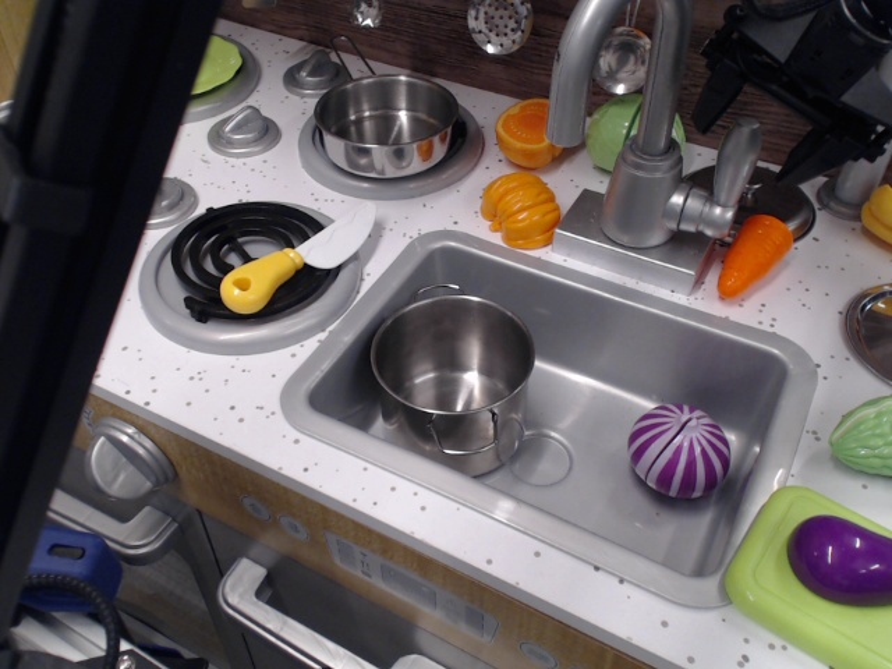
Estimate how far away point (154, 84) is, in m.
0.131
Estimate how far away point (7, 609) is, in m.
0.177
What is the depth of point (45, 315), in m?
0.142
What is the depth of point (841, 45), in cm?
37.0
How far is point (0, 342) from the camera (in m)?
0.140
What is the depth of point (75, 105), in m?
0.125
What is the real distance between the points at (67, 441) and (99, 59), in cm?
7.4
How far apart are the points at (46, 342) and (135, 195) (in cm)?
3.0
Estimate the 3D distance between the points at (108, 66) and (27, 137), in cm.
1.7
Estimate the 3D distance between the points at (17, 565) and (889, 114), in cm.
39.9
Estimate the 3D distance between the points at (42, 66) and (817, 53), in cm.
35.1
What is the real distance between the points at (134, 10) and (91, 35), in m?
0.007
